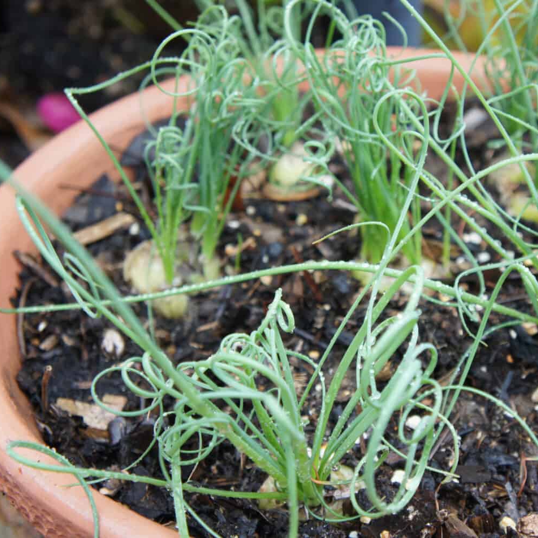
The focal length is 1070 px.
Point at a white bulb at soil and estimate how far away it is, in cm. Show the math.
Pixel: (152, 280)
Edges: (132, 250), (179, 317)
Span in the image = sqrt((179 - 132)^2 + (317 - 250)^2) = 82 px
True span: about 3.0 cm
Distance from the camera = focal length * true span / span in the image = 1070 * 3.0 / 82 = 39.1 cm
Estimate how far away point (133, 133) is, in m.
0.43
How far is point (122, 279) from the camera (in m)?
0.40
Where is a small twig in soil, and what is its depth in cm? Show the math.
Pixel: (22, 316)
Edges: (20, 356), (26, 281)
Span in the image = sqrt((26 - 20)^2 + (356 - 281)^2) = 75 px
True span: about 2.6 cm
Distance from the camera = focal length * true span / span in the image = 1070 * 2.6 / 75 = 37.1 cm
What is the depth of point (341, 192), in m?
0.43
